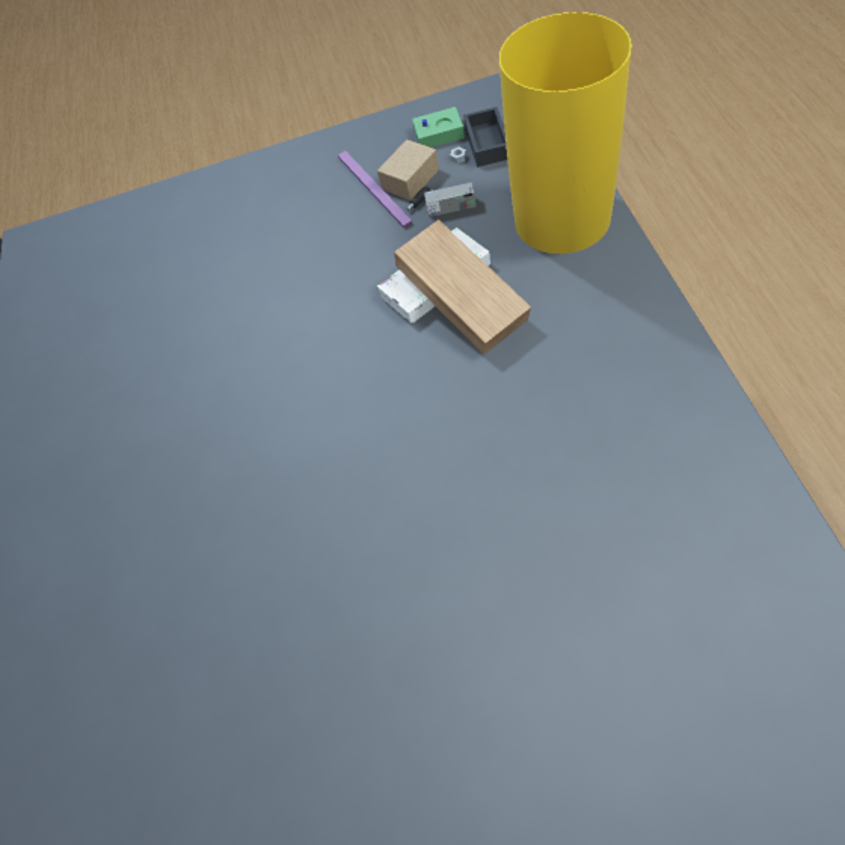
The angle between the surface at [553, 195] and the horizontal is 88 degrees.
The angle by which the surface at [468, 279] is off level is 12 degrees.
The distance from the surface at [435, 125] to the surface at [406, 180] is 0.13 metres.
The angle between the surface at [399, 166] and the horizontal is 0 degrees.
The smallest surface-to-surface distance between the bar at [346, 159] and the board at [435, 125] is 0.09 metres.
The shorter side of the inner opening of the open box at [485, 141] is 0.04 metres.
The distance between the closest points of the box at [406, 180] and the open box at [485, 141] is 0.05 metres.
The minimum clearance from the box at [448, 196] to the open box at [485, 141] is 0.06 metres.
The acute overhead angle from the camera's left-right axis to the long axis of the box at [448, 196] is 7 degrees.
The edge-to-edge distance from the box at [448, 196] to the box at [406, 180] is 0.03 metres.
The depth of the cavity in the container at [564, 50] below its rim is 0.22 metres.
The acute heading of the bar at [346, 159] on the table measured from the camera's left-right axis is 58 degrees.
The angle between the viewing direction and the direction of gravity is 32 degrees.
